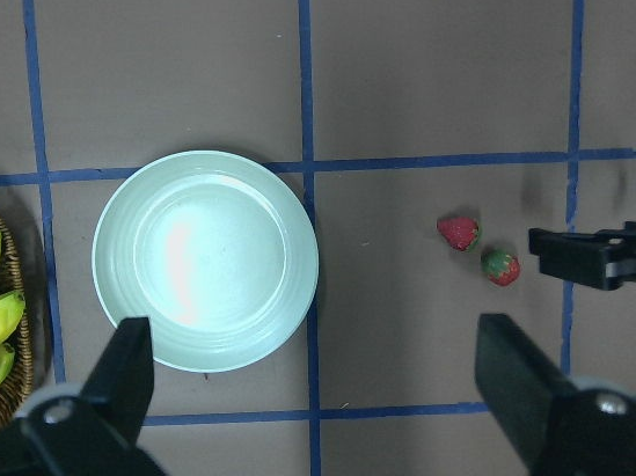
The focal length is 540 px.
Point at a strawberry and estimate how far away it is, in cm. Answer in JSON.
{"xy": [462, 232], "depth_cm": 47.0}
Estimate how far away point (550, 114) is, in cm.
48.4
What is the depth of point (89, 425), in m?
0.10
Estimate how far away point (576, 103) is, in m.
0.48
